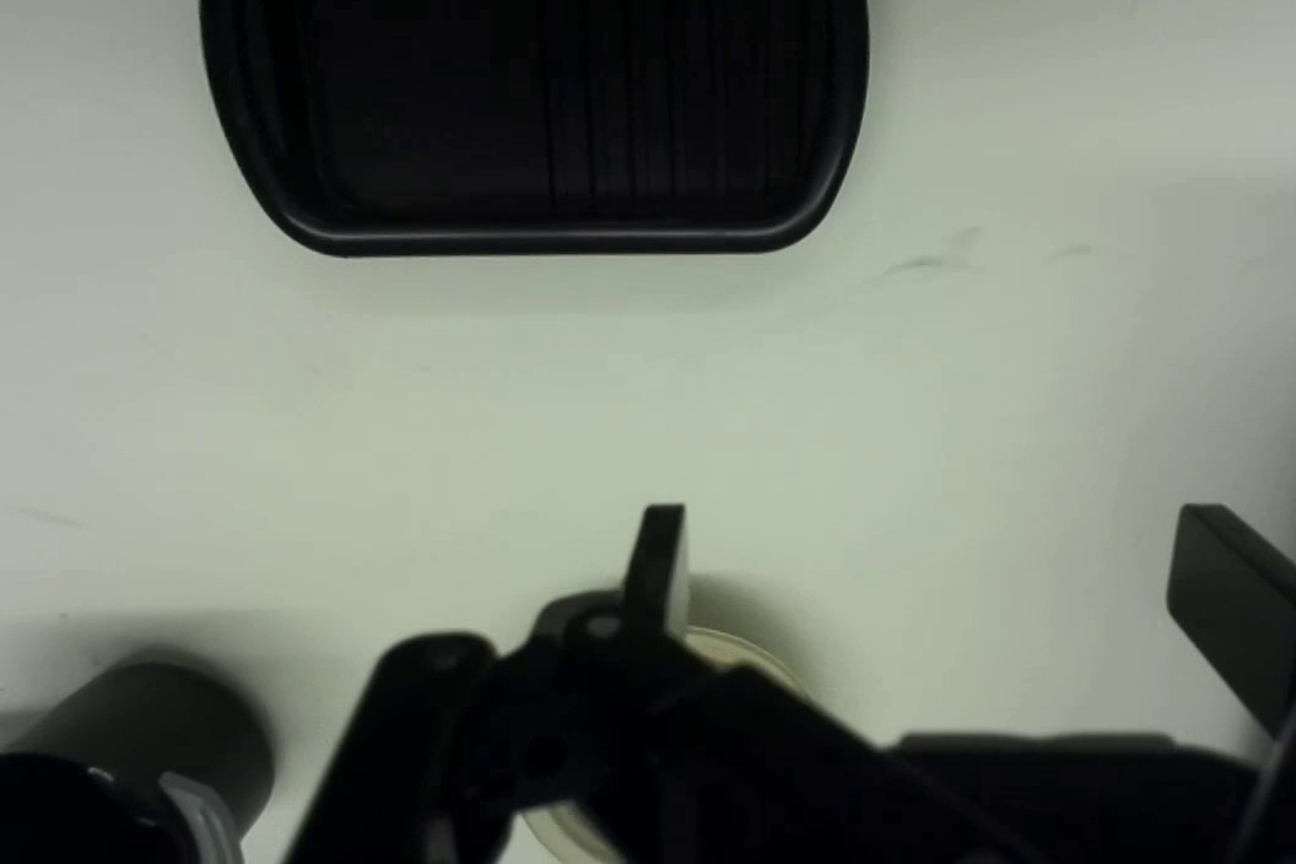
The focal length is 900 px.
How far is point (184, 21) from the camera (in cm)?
37.3
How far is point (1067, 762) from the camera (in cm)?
9.4
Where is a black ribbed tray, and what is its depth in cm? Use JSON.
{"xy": [469, 117], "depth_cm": 38.5}
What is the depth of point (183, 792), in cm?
39.5
